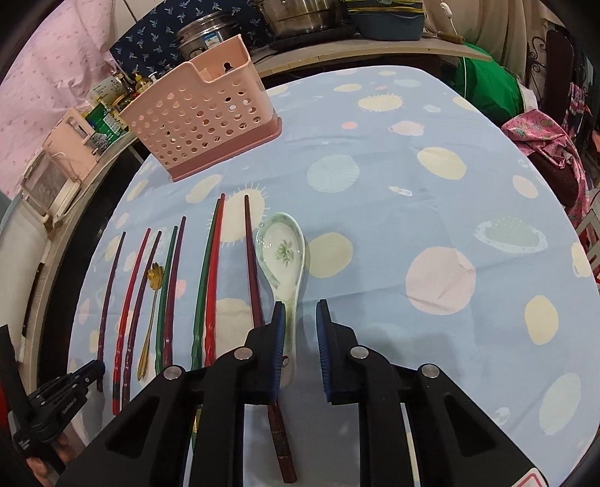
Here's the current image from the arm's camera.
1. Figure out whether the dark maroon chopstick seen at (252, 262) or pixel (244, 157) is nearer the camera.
The dark maroon chopstick seen at (252, 262).
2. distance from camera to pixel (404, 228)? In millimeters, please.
152 mm.
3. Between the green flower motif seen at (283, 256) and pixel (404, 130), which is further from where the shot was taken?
Pixel (404, 130).
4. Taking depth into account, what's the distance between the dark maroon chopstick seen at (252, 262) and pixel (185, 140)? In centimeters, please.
20.7 cm.
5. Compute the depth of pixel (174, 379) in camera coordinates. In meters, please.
0.061 m.
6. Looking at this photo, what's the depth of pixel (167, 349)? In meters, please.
0.160 m.
